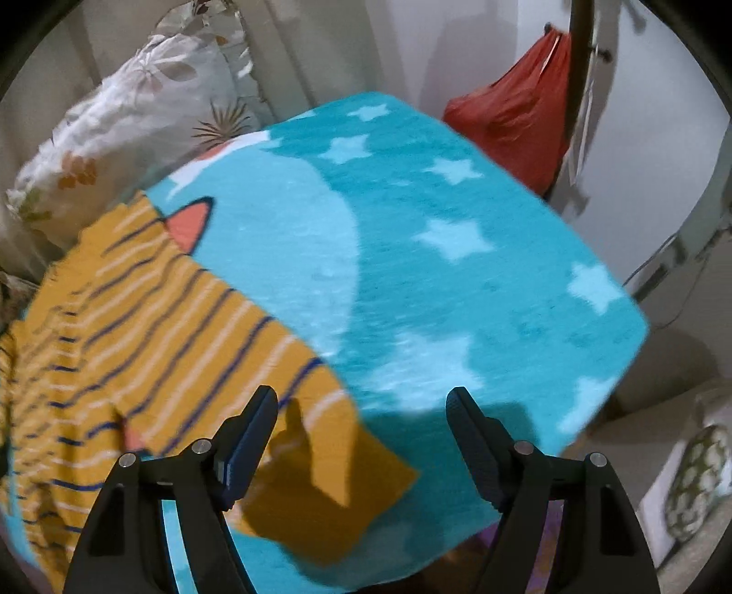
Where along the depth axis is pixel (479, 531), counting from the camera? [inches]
About 3.7 in.
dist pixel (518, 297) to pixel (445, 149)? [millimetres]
~181 mm
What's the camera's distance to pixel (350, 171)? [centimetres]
Depth: 22.9 cm.
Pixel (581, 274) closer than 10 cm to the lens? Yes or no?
no
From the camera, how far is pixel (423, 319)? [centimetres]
I'd estimate 15.1 cm.
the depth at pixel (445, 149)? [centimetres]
24.2 cm.
